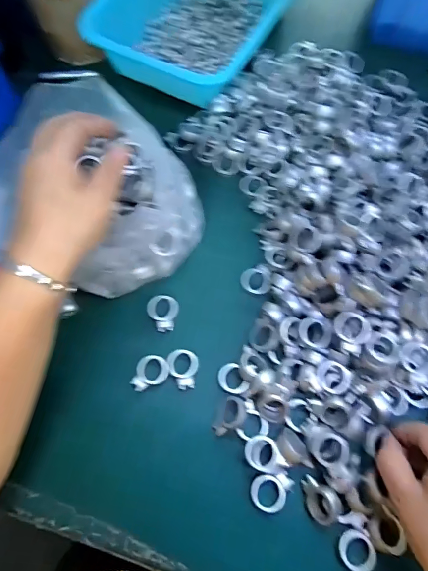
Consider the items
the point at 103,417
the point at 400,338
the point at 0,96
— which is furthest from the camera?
the point at 0,96

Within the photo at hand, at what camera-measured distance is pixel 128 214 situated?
0.34 meters

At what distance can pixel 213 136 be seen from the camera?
42.4 cm

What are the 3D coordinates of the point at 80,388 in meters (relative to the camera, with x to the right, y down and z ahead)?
(-0.123, 0.094, 0.365)

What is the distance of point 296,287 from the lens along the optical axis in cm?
36.5

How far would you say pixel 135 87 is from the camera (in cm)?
50.9

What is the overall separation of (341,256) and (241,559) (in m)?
0.26

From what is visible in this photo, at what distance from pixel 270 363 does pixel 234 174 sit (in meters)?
0.21

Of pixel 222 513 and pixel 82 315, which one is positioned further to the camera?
pixel 82 315

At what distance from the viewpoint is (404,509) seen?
0.892 ft

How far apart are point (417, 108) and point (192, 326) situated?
35.9 centimetres

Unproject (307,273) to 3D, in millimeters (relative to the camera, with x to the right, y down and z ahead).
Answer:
(83, -12, 347)

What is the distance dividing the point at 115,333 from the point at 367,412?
0.773ft

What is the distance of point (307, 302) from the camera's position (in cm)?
35.8

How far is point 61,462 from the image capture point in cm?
34.7

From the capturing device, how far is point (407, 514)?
0.885ft

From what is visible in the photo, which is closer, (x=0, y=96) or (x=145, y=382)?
(x=145, y=382)

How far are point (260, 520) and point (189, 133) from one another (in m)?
0.38

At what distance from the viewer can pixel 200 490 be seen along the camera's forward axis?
34.4cm

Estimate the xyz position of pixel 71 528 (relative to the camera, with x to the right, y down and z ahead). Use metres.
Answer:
(-0.116, 0.195, 0.326)

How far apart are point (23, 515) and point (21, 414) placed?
10.0cm

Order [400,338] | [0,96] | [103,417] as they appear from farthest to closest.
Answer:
[0,96], [103,417], [400,338]
